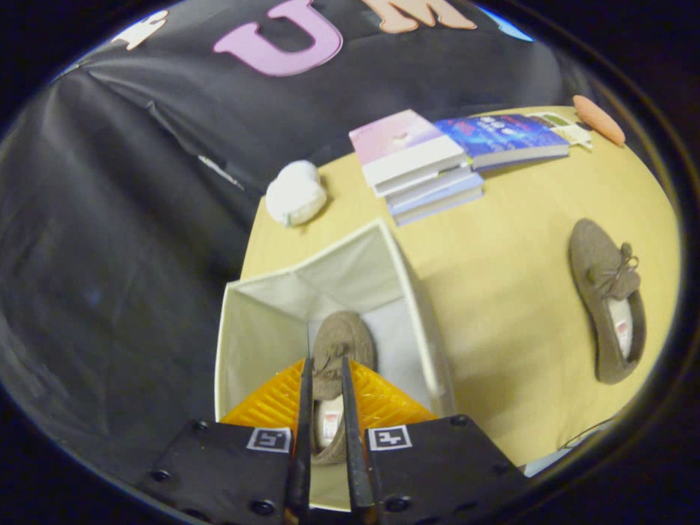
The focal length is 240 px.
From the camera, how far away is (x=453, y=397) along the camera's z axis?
0.806 ft

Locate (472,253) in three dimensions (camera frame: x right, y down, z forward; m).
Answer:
(0.187, -0.017, 0.342)

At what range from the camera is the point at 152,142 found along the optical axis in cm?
46.0

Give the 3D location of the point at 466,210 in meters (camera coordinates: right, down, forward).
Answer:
(0.203, -0.104, 0.384)

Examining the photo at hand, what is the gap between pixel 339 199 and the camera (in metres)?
0.546

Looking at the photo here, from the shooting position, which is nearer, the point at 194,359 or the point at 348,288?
the point at 348,288

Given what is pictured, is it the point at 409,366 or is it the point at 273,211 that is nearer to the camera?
the point at 409,366

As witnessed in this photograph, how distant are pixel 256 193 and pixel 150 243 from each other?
49.0 centimetres

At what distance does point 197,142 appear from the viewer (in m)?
0.602

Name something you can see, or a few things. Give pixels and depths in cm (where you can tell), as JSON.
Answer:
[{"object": "brown shoe", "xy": [338, 341]}, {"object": "table", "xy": [517, 307], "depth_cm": 26.9}, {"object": "blue book", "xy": [502, 139], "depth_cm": 34.5}, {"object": "storage box", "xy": [265, 329], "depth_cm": 30.4}]

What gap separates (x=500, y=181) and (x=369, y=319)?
1.240 feet

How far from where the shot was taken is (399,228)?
1.406 ft

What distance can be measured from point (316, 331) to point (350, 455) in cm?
33.1

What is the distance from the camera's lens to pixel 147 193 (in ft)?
1.501

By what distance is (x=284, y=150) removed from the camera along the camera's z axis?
725mm

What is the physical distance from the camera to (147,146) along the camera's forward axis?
1.458ft

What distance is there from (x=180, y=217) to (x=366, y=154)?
52.5cm

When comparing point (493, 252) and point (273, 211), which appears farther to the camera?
point (273, 211)
